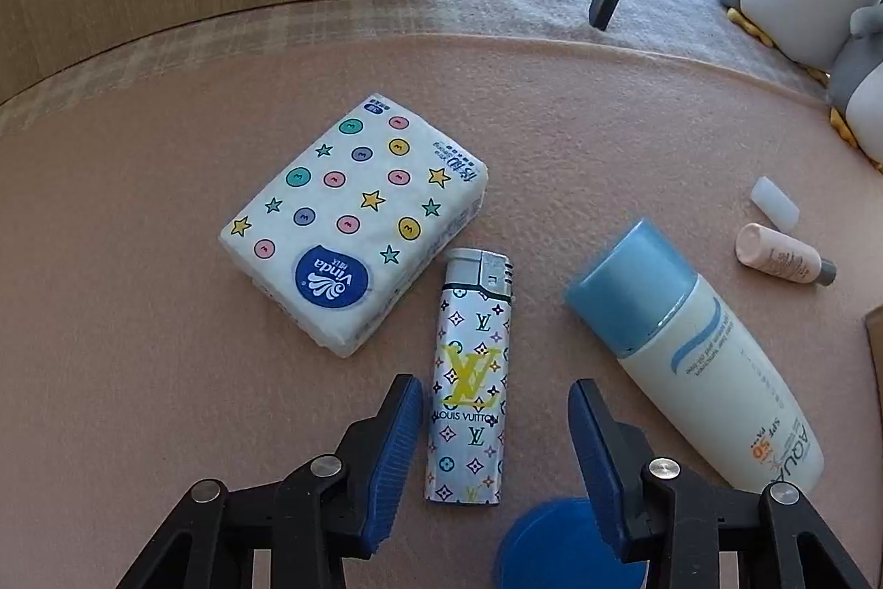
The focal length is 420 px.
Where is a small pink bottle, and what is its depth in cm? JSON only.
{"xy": [782, 262], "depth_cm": 16.7}
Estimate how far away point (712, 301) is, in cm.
13.0
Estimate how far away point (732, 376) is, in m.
0.12
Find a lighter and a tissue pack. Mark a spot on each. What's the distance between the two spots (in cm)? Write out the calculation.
Lighter: pixel (469, 384), depth ≈ 12.3 cm
Tissue pack: pixel (356, 220), depth ≈ 11.5 cm
Offset in the image plane ≈ 5.8 cm
Depth offset = 12.3 - 11.5 = 0.8 cm
Distance = √(offset in the image plane² + depth offset²) = √(5.8² + 0.8²) = 5.9 cm
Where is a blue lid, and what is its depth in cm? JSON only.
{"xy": [561, 561], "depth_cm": 10.5}
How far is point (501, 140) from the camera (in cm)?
17.4
